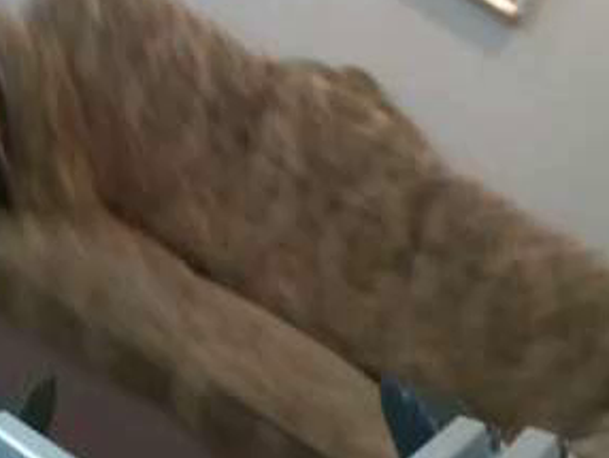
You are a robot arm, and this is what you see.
Can you tell how far point (341, 290) is from the camera? Give it in feet.
roughly 6.6 feet

depth of point (461, 382)
Give it in feet.
roughly 6.8 feet

depth of point (531, 177)
Give it in feet.
roughly 7.8 feet

How far from the camera would you say point (403, 7) is? Give it in feet.
roughly 7.5 feet

What depth does the camera see point (90, 148) at? Give it in feet.
roughly 6.1 feet

